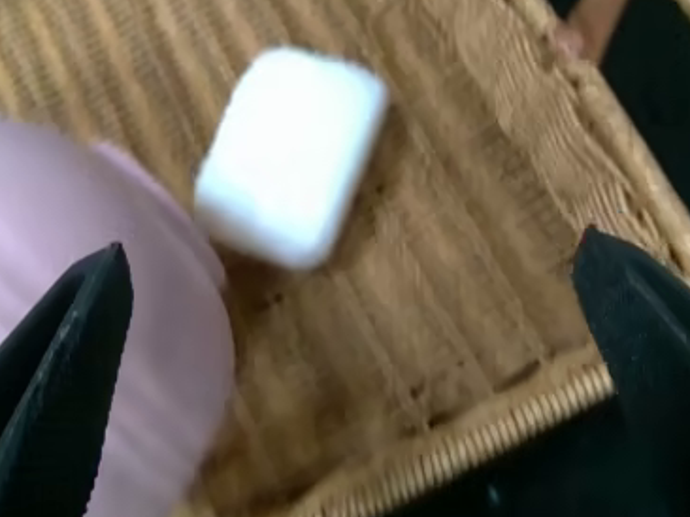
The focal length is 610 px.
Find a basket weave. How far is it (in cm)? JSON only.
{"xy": [417, 350], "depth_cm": 24.6}
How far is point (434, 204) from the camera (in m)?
0.26
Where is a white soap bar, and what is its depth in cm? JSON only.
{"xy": [283, 166], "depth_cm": 23.2}
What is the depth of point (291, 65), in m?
0.24
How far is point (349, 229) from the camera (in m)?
0.26
